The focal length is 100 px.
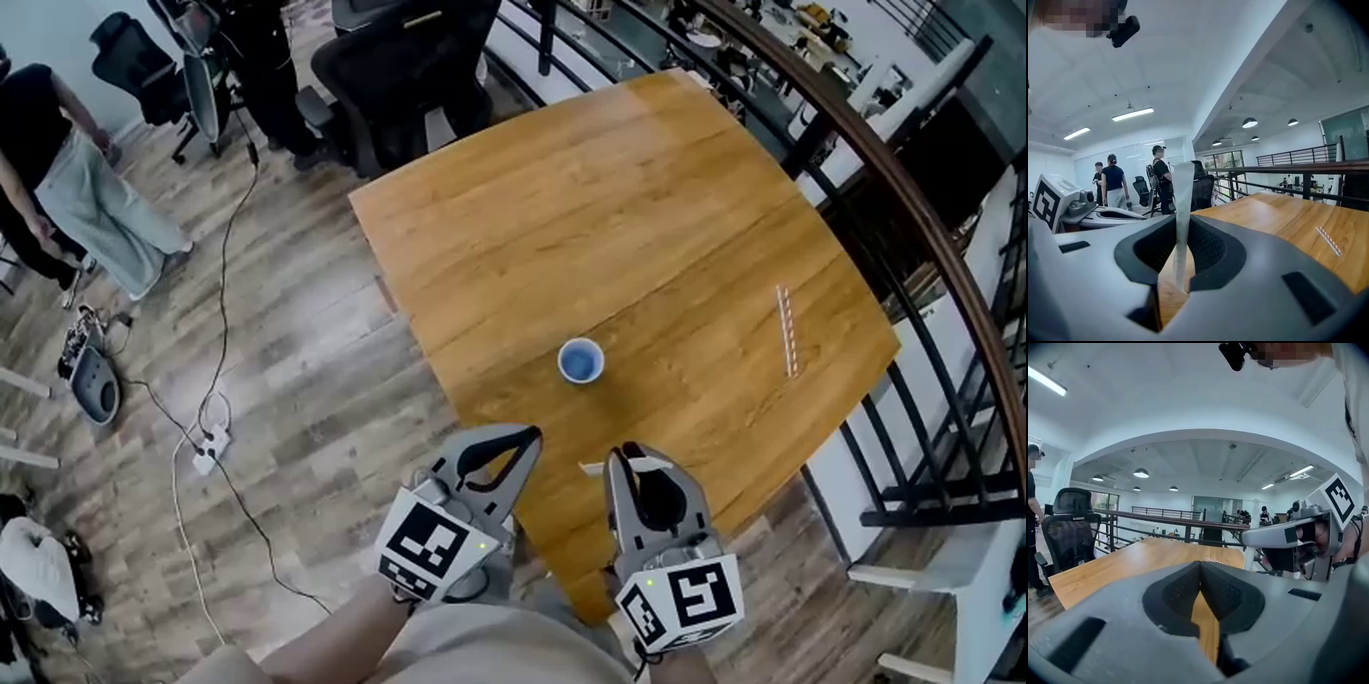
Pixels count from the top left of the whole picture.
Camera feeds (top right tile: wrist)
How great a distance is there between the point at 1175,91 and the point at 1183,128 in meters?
1.37

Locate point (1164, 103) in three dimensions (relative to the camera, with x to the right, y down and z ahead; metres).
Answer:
(-1.173, -2.463, 3.146)

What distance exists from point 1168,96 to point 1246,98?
3.15m

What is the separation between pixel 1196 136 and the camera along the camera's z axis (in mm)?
3454

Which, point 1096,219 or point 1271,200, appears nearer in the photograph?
point 1096,219

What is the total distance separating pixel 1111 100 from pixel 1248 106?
564.7 cm

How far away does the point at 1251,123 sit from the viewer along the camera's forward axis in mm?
2981

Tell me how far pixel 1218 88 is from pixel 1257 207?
1749 mm

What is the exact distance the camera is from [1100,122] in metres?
2.66

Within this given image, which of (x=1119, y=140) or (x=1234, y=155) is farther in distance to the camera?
(x=1234, y=155)

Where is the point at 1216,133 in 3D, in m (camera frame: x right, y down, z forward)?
(1.173, -2.296, 6.108)

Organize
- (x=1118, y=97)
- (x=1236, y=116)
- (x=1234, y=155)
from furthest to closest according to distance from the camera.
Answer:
(x=1234, y=155) > (x=1236, y=116) > (x=1118, y=97)

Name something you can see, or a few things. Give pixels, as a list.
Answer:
- pale strip (1182, 193)

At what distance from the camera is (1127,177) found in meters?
3.29

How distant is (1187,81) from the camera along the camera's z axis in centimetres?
246.7

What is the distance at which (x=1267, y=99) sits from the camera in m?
3.65

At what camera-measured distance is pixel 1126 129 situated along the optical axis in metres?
3.17

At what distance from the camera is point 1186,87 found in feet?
8.88
